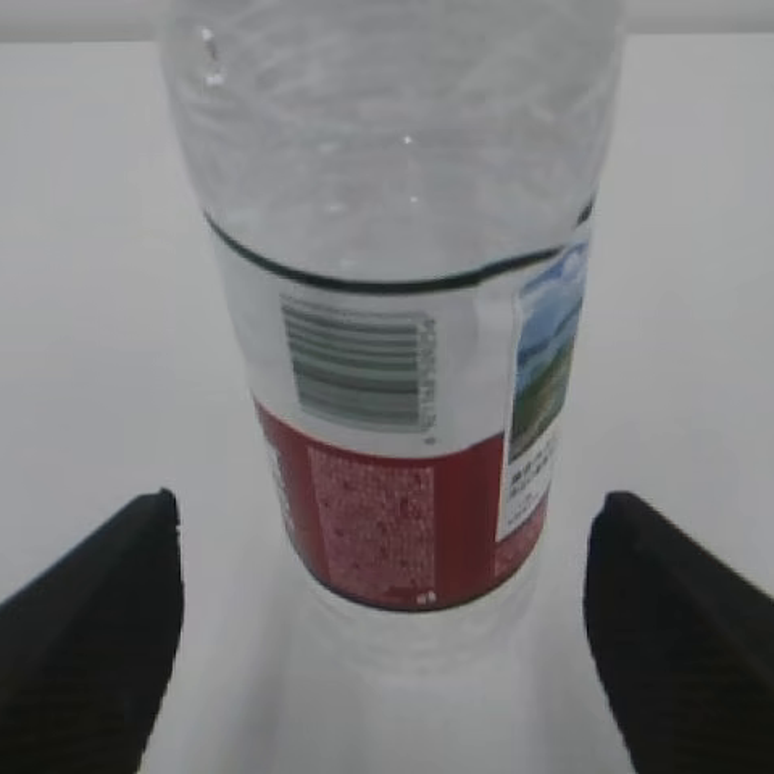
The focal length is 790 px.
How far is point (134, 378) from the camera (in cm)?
27.5
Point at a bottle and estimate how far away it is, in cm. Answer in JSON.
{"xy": [455, 286], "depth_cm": 10.7}
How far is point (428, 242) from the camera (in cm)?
10.4
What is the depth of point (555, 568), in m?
0.215
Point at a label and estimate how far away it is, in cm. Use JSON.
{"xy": [408, 399], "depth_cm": 12.3}
